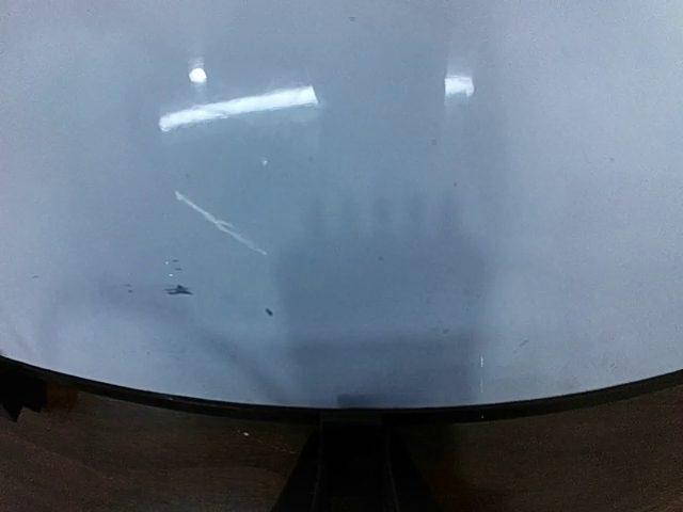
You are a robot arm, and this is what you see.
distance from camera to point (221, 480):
10.3cm
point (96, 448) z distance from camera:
10.8cm
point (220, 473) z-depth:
10.4cm
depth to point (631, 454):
9.0cm
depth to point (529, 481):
9.4cm
